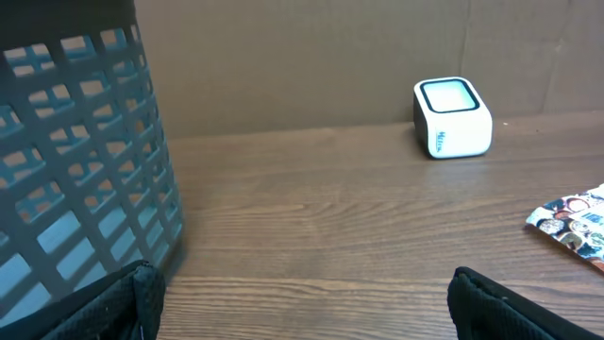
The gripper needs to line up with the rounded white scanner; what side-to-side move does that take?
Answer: Just about 21.4 cm to the right.
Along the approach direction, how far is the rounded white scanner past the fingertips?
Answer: 36.2 cm or so.
